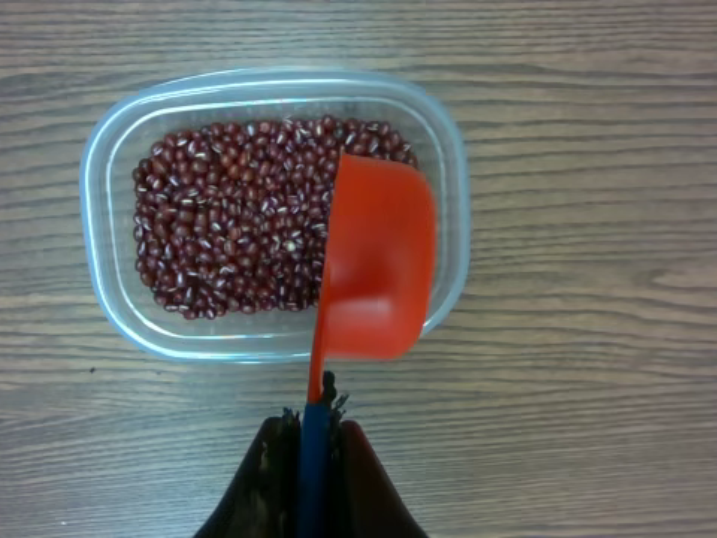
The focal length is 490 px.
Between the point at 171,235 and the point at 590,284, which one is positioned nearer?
the point at 171,235

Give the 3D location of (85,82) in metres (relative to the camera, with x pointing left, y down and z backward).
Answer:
(0.144, -0.099, -0.246)

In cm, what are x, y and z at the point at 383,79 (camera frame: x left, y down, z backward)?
(-1.0, -7.5, -19.3)

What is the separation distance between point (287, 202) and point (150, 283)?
7.4 centimetres

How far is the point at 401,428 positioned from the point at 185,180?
190 millimetres

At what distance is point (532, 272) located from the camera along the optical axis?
291mm

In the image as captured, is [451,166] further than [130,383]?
No

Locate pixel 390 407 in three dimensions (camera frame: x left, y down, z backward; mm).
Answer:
(-19, 83, -293)

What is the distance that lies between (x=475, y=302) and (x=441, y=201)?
3.80 inches

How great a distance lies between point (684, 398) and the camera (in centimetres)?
31.6

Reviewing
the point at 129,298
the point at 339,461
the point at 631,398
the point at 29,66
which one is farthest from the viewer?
the point at 631,398

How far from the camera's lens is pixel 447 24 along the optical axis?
0.264 m

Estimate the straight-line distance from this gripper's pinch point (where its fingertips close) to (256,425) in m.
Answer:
0.207

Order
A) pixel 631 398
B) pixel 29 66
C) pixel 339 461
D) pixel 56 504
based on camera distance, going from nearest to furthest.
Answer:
pixel 339 461
pixel 29 66
pixel 56 504
pixel 631 398

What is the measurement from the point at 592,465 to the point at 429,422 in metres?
0.111

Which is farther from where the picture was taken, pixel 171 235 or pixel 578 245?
pixel 578 245

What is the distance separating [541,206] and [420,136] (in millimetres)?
111

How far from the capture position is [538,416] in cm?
30.6

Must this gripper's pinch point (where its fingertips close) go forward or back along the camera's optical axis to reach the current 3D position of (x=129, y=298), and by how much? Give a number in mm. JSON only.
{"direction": "forward", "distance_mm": 109}

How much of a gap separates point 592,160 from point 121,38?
267mm

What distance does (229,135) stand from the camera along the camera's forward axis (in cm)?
22.1

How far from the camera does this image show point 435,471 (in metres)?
0.303

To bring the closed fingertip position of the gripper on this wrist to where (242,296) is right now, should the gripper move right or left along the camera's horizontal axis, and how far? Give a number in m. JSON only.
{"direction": "left", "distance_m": 0.050}

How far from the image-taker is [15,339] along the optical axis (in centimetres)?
26.1

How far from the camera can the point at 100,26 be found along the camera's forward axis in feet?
0.795

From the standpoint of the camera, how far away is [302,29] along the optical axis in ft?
0.837

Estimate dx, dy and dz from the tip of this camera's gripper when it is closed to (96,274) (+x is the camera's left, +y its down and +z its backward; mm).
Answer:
(101, -32, -96)
